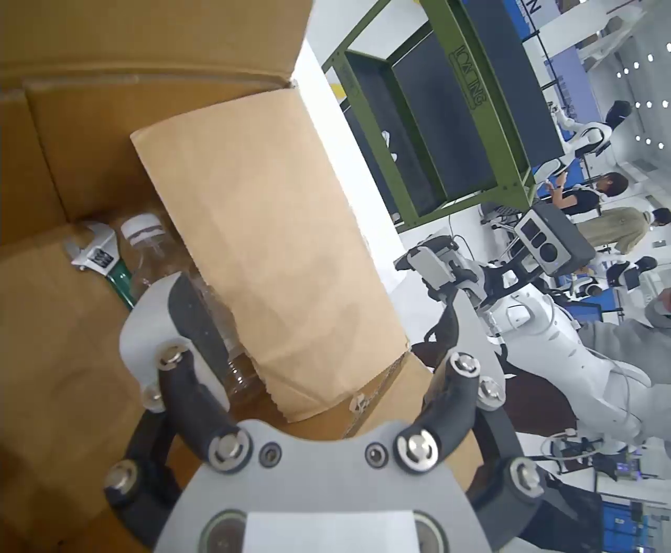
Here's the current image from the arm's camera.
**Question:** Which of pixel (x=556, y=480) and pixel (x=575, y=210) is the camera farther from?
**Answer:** Pixel (x=575, y=210)

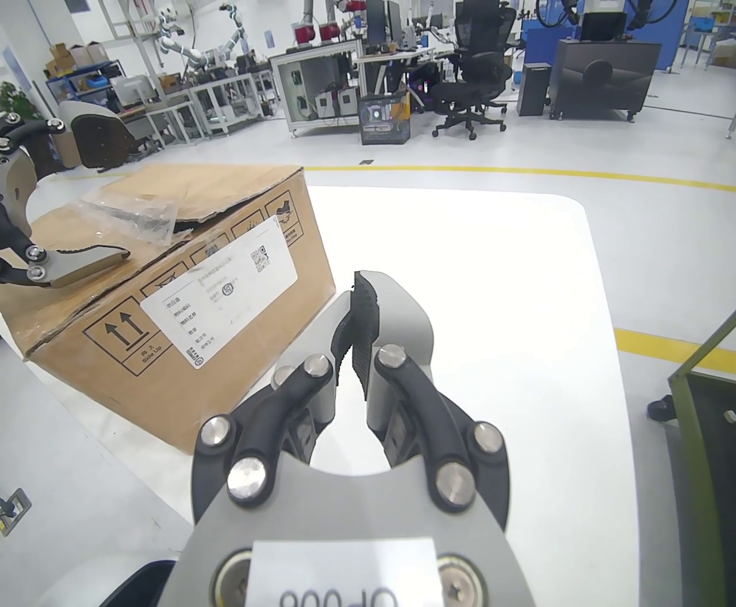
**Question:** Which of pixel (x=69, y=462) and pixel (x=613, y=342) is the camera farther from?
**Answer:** Pixel (x=69, y=462)

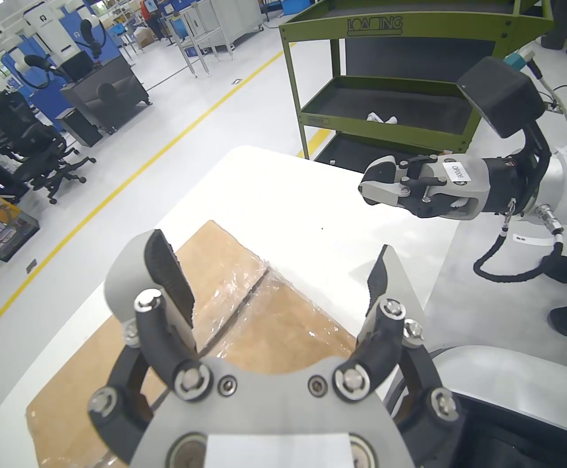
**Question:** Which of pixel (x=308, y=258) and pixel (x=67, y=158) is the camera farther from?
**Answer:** Pixel (x=67, y=158)

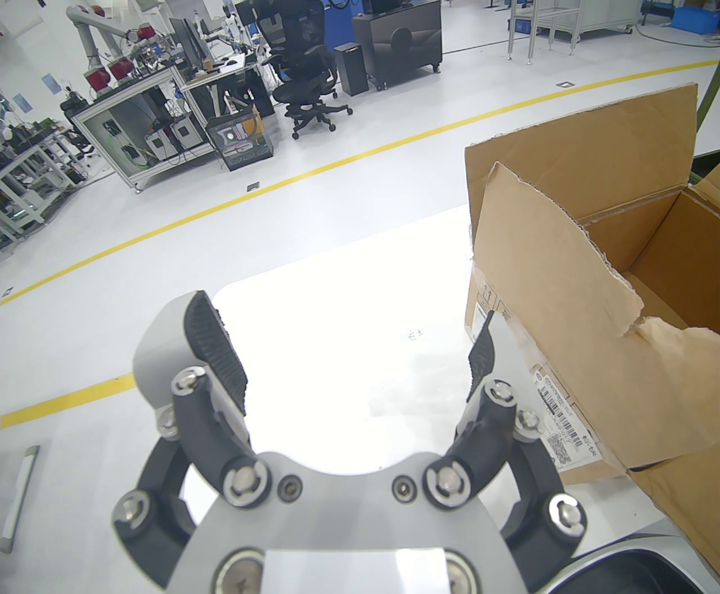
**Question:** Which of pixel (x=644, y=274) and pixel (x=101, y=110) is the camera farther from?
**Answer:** Pixel (x=101, y=110)

